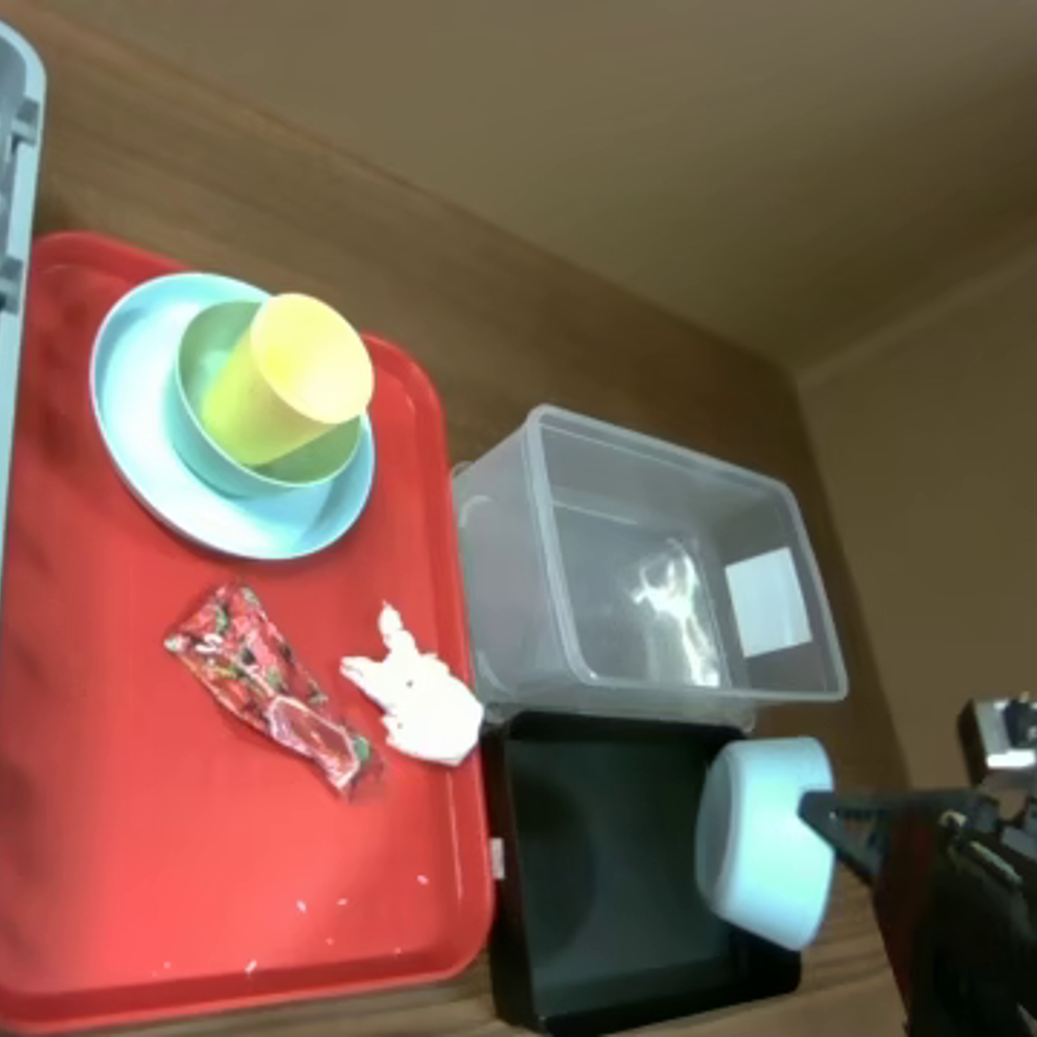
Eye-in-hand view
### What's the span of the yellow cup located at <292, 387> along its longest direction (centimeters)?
9.6 centimeters

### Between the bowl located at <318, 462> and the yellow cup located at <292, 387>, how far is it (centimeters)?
6.2 centimeters

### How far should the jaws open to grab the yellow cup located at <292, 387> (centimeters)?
6.6 centimeters

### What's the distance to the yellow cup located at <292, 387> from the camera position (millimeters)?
481 millimeters

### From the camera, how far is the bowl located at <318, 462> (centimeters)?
53.1 centimeters

